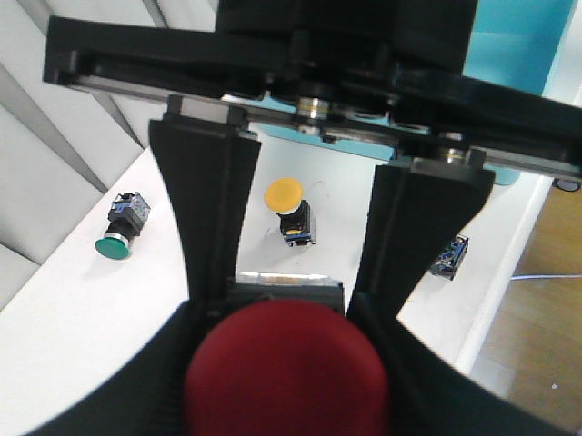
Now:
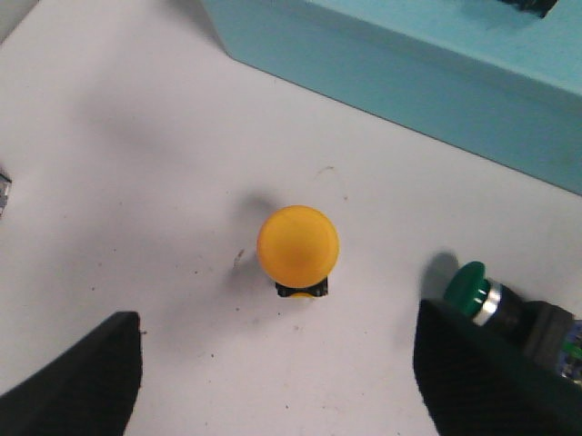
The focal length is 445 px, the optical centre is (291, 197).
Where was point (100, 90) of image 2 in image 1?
hidden
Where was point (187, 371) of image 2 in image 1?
hidden
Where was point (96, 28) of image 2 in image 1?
hidden
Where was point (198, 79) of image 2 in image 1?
hidden
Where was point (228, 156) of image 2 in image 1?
[265, 182]
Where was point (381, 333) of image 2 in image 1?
[345, 261]
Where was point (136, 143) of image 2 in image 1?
hidden
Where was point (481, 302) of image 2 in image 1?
hidden
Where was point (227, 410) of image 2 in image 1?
hidden
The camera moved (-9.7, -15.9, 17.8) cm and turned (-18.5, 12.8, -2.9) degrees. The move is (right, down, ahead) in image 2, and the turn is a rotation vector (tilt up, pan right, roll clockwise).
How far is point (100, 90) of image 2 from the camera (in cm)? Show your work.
In image 1: hidden, so can't triangulate
Estimated depth ~ 31.8 cm
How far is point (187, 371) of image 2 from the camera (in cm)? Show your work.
In image 1: hidden, so can't triangulate
Estimated depth ~ 26.0 cm
